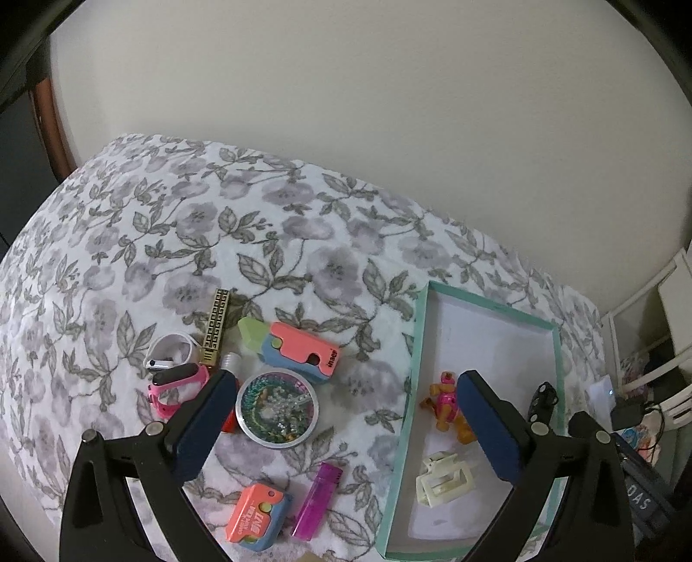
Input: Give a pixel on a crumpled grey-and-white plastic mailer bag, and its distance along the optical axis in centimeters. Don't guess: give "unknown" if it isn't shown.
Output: unknown
Input: Looking at this photo, what's the depth of the orange box at (257, 510)? A rough figure will do. Don't guess: give "unknown" if it isn't shown.
Output: 16 centimetres.
Input: Give a pixel on a purple lighter, and its distance along the optical axis in centimeters. Don't guess: give "unknown" if it isn't shown.
Output: (318, 499), 18 centimetres
Input: Where in the image do you see the gold bar, and how far from the camera (in centimeters)? Don't guess: give "unknown" if it isn't shown.
Output: (215, 325), 23 centimetres
Input: Point to the tray. Don't guess: give "unknown" if it isn't shown.
Output: (415, 372)
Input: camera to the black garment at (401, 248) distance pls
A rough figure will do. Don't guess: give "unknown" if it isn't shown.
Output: unknown
